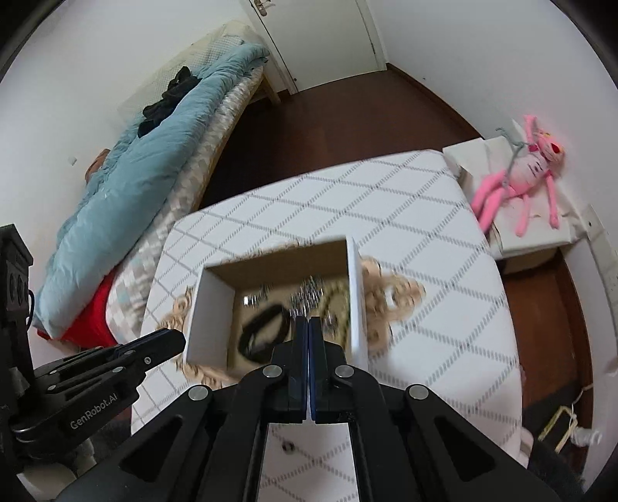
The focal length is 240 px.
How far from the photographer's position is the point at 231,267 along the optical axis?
10.40 inches

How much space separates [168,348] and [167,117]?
1.441 meters

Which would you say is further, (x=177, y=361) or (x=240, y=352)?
(x=177, y=361)

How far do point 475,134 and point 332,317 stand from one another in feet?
3.659

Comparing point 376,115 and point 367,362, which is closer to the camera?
point 367,362

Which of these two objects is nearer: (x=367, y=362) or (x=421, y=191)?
(x=367, y=362)

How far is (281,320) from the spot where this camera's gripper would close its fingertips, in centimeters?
14.7

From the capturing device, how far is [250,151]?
1408 mm

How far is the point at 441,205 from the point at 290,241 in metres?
0.209

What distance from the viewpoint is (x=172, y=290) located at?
0.373 m

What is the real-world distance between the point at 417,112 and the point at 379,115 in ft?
0.759

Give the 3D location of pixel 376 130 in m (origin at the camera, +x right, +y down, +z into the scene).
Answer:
(0.368, -0.701, 1.087)

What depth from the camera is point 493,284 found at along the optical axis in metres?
0.199

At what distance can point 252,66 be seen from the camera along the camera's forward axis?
1143 millimetres

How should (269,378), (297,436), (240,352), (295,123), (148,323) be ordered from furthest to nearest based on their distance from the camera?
(295,123), (148,323), (240,352), (297,436), (269,378)

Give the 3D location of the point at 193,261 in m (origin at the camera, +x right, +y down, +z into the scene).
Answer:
(-0.200, -0.002, 0.388)

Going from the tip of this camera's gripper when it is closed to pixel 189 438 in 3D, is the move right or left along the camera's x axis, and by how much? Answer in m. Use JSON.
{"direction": "left", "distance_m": 0.030}

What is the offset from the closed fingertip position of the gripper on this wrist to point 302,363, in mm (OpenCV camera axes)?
(-3, -1, -51)

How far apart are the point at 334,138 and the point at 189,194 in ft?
2.910

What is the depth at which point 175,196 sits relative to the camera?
1.816 ft

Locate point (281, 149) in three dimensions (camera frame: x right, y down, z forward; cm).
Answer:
(-15.0, -66.5, 128.5)

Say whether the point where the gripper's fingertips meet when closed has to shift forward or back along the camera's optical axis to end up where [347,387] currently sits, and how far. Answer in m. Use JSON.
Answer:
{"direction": "back", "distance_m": 0.063}

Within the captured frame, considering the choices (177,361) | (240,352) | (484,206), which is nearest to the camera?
(240,352)

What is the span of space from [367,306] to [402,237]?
9.4cm

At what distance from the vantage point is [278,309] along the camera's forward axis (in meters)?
0.266

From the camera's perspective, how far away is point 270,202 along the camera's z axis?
384mm

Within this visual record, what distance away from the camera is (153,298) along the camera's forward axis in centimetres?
38.5
